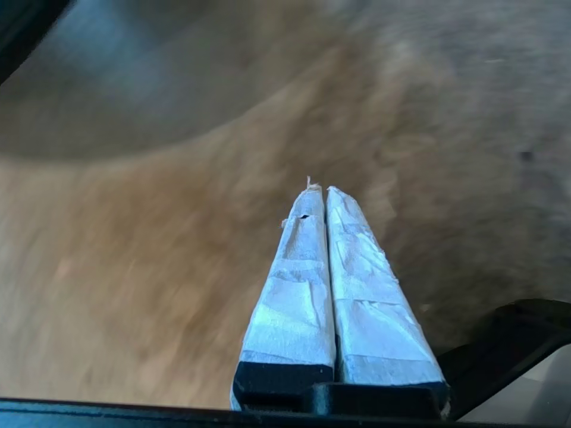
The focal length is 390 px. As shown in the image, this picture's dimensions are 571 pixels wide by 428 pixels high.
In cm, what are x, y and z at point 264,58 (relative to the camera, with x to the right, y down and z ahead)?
(-3.0, -22.6, 56.0)

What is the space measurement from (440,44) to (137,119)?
1.484 feet

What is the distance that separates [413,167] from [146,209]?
397mm

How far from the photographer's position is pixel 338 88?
0.56 m

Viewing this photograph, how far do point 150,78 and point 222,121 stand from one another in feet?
0.41

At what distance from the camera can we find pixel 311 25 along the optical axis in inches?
21.90

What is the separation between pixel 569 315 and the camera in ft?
1.30

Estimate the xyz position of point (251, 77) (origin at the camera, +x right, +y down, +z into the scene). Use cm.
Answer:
(-4.9, -19.9, 56.2)

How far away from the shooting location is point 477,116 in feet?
1.80

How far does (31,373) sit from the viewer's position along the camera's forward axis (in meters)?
0.59

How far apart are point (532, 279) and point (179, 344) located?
0.53 meters

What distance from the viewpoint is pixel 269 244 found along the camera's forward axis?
564 mm

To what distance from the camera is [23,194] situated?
1.905 feet

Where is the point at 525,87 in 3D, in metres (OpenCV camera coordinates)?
(0.341, -0.181, 0.543)

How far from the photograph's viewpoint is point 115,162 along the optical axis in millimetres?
573

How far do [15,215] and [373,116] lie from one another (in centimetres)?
55.8

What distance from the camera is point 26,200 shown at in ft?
1.91

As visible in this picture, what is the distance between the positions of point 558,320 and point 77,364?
2.115ft
